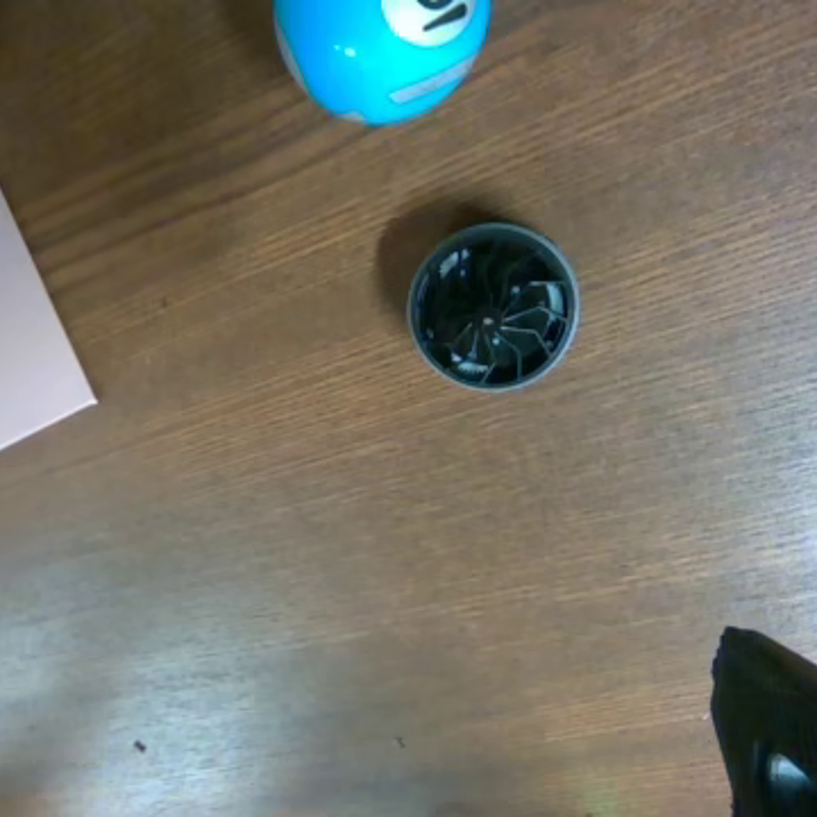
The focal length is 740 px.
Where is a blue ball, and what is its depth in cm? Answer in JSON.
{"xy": [380, 55], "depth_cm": 19.2}
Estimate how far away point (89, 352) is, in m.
0.308
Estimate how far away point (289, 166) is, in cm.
26.1
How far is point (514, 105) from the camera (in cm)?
23.5
